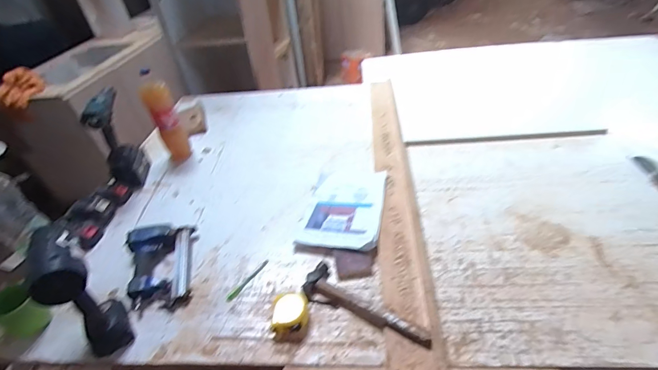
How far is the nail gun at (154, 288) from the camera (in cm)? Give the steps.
Edge pixels: (167, 223), (168, 308)
Physical size ≈ 20.6 cm
Size in pixels = √((168 − 167)² + (308 − 223)²) = 85 px
Focal length ≈ 350 px
Depth = focal length × physical size / size in pixels = 350 × 20.6 / 85 = 84.8 cm
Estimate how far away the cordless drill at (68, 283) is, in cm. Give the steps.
Edge pixels: (32, 232), (123, 348)
Physical size ≈ 29.3 cm
Size in pixels = √((123 − 32)² + (348 − 232)²) = 147 px
Depth = focal length × physical size / size in pixels = 350 × 29.3 / 147 = 69.8 cm
